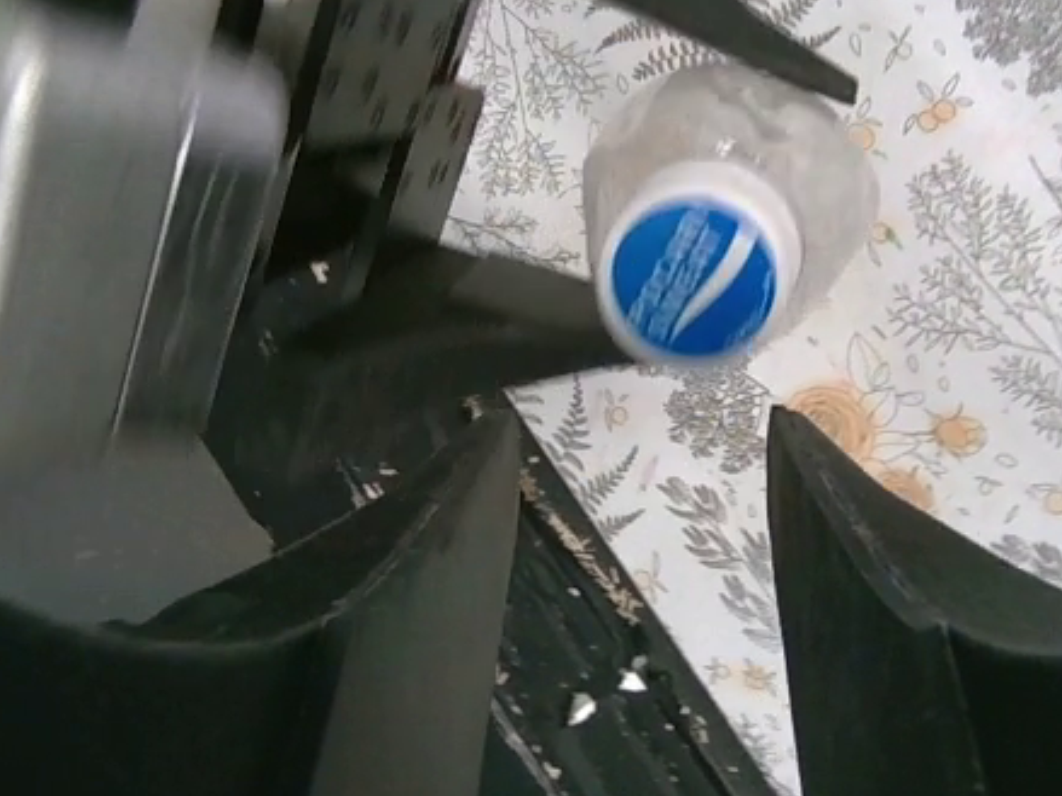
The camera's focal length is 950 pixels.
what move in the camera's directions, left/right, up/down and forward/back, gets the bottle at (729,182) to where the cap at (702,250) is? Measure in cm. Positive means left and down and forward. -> 0.4, 1.0, 0.1
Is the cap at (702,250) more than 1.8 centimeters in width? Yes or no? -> Yes
